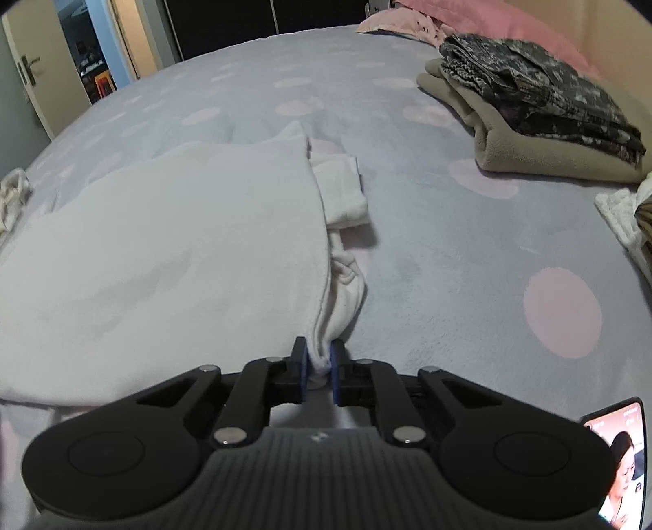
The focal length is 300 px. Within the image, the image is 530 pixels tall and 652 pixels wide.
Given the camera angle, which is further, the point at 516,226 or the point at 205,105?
the point at 205,105

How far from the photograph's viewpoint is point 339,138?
321 mm

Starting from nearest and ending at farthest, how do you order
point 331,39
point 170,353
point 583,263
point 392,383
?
point 392,383 → point 170,353 → point 583,263 → point 331,39

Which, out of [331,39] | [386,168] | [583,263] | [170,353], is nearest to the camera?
[170,353]

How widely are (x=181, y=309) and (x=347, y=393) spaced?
12.6cm

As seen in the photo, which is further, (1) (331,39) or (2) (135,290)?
(1) (331,39)

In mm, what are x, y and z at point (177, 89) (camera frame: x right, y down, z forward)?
(-383, -503, 645)

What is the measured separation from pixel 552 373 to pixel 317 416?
5.57 inches

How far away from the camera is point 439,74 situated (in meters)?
0.36

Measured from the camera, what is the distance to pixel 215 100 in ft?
1.62

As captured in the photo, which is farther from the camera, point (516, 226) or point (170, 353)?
point (516, 226)

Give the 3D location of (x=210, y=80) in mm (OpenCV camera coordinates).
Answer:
(-276, -493, 621)

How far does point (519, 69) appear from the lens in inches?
9.86

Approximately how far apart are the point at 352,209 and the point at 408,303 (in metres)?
0.07

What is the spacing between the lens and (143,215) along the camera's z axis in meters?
0.23

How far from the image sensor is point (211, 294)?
0.574 feet

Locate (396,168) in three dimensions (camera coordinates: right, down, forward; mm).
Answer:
(72, -102, 271)

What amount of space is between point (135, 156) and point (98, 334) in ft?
1.14

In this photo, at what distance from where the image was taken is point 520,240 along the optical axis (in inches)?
7.91

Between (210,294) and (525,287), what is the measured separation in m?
0.21

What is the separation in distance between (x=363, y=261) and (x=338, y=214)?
0.04 meters

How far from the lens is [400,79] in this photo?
0.45 meters

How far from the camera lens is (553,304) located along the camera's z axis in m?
0.17
